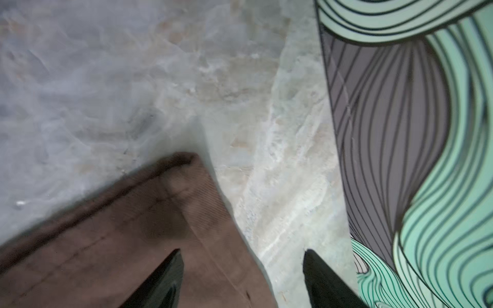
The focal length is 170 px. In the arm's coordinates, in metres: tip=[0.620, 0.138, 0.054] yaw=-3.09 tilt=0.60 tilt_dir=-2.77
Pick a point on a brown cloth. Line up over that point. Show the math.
Brown cloth: pixel (84, 260)
Where the gripper would land: (213, 222)
Error right in the image ≈ -0.069 m
Error up in the image ≈ 0.006 m (measured parallel to the ground, though from here the point appears below the landing spot)
Image right, in the arm's axes = (cos(yaw), sin(yaw)) = (cos(-3.09), sin(-3.09)) = (-0.999, -0.052)
Image up, in the arm's axes = (-sin(yaw), cos(yaw)) = (0.052, -0.999)
Move = error right · image right + error up · image up = -0.069 · (-0.999, -0.052) + 0.006 · (0.052, -0.999) = (0.069, -0.002) m
Goal = tip + move = (0.620, 0.138) + (0.069, -0.002) = (0.689, 0.136) m
Length of the move = √(0.069² + (-0.002)²) = 0.069 m
Already lined up (within 0.02 m)? 0.069 ≥ 0.02, so no
